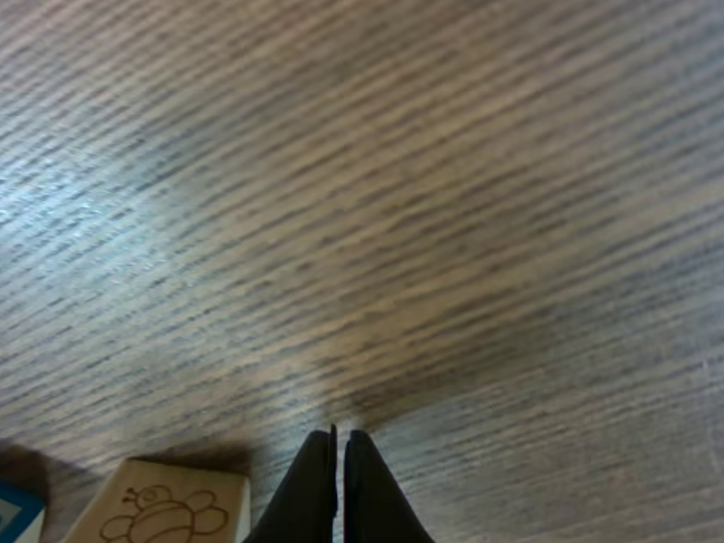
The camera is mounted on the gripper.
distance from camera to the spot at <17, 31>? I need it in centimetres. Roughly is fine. 8
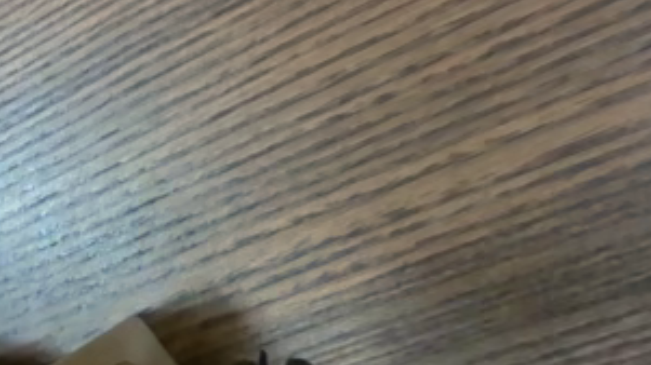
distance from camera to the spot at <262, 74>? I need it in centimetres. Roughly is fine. 12
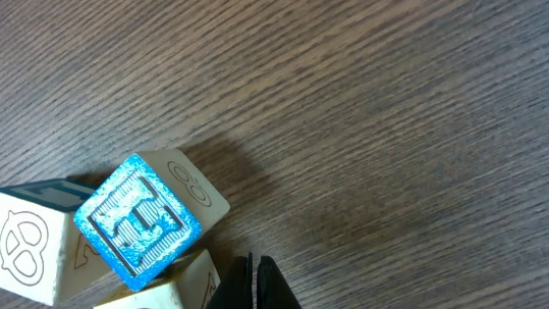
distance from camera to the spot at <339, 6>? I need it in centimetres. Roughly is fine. 11
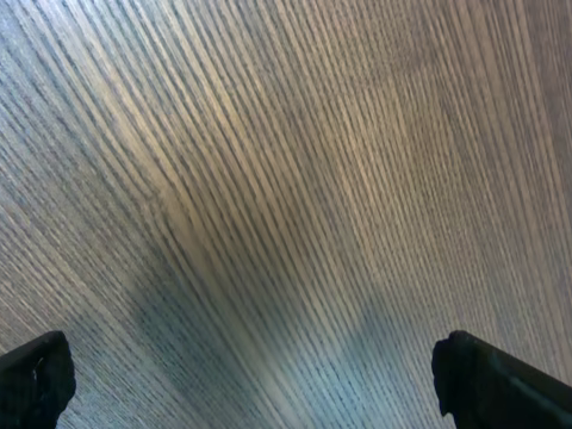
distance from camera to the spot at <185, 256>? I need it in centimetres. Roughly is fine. 12
